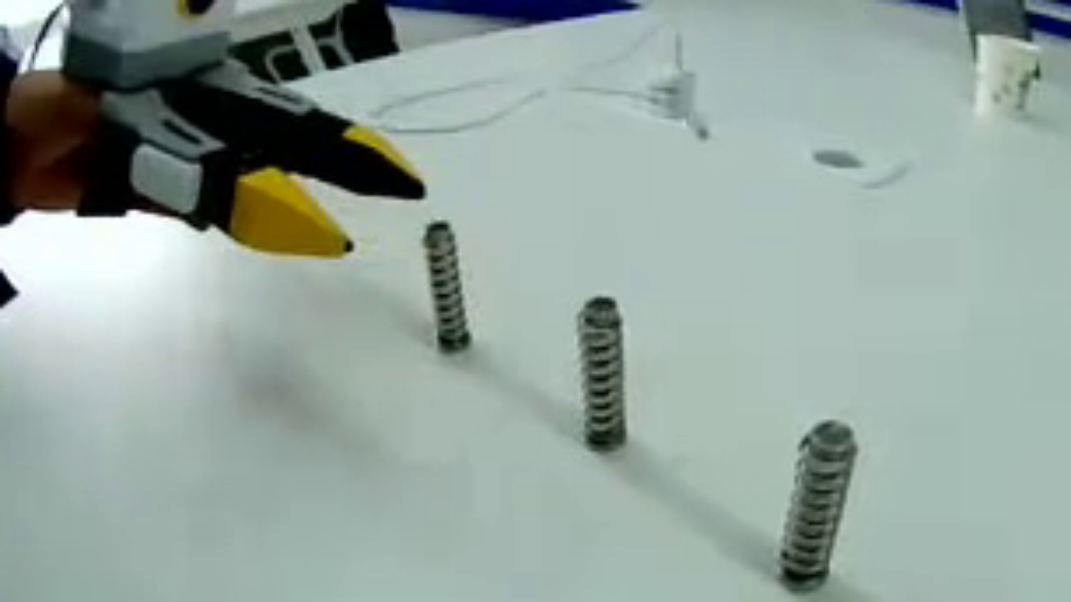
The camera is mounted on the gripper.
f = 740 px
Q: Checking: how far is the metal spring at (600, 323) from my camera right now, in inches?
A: 9.5 inches.
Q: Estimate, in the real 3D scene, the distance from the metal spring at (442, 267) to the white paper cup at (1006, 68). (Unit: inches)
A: 24.6 inches.
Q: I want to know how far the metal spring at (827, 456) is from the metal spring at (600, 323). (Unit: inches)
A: 3.6 inches.
